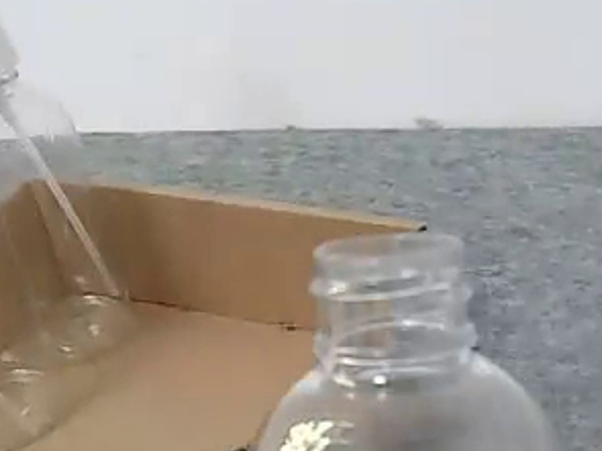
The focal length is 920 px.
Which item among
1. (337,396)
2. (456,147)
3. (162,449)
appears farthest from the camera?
(456,147)

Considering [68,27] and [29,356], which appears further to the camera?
[68,27]

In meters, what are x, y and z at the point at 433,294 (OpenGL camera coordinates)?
(0.017, -0.009, -0.118)

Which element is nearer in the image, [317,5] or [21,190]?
[21,190]

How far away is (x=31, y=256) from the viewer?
341 mm

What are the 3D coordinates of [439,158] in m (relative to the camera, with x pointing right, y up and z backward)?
(0.064, 0.032, -0.425)

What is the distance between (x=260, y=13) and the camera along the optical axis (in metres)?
0.48

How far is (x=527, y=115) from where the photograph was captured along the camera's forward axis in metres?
0.46

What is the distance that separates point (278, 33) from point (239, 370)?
0.699ft

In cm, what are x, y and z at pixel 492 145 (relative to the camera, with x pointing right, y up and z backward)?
(8.9, 3.8, -42.7)

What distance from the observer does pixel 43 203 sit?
333mm

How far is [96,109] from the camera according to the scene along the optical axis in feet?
1.74

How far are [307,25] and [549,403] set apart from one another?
10.01 inches

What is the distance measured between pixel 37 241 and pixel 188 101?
193 millimetres

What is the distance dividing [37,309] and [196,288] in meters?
0.06

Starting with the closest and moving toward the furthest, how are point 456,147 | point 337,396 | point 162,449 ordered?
point 337,396 < point 162,449 < point 456,147

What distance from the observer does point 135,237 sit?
1.187 ft

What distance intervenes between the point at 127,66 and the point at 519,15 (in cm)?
20.7

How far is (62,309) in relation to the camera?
0.36 meters

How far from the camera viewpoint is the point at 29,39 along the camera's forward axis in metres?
0.52

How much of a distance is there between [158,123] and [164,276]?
18.2 cm

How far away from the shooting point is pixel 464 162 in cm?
41.9

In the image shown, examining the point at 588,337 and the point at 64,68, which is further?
the point at 64,68
